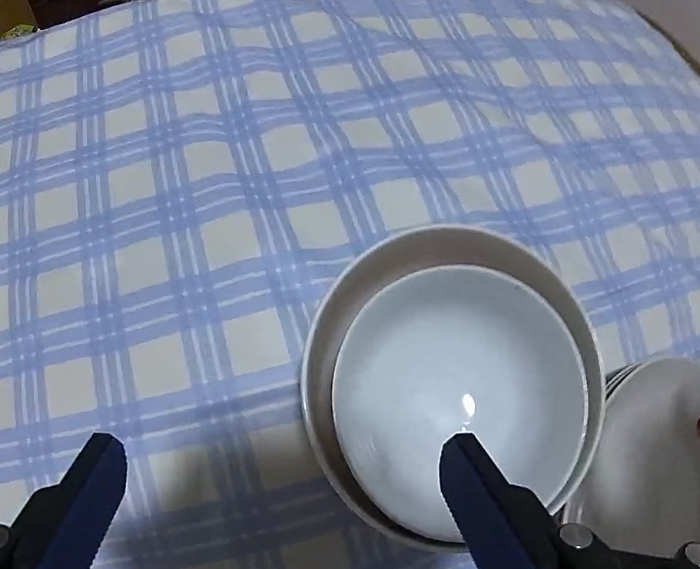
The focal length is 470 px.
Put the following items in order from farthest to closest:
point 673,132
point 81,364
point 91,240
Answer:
point 673,132
point 91,240
point 81,364

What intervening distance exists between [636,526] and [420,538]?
16.3 cm

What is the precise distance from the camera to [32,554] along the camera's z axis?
0.056 metres

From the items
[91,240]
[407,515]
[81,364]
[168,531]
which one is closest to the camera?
[407,515]

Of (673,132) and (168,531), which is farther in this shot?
(673,132)

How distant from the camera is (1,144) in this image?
254mm

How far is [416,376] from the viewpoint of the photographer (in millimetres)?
199

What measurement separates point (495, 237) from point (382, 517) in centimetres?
12.6

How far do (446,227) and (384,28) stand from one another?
0.227m

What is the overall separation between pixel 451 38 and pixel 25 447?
16.29 inches

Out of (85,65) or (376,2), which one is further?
(376,2)

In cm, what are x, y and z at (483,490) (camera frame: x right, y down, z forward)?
(2.9, 4.1, 8.8)

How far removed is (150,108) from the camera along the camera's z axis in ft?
0.917

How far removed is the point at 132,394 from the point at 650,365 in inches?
10.83

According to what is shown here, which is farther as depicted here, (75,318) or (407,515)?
(75,318)

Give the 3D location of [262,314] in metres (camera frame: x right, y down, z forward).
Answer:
(-0.043, 0.015, 0.233)

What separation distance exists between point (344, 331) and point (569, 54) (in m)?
0.362

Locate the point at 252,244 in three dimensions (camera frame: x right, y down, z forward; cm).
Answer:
(-5.1, -2.2, 24.7)

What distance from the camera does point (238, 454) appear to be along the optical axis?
0.206 metres

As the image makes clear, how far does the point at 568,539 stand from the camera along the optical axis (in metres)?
0.072

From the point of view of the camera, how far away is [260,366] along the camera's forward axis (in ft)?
0.731

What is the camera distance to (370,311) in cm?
18.8

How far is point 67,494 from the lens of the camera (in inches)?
2.86
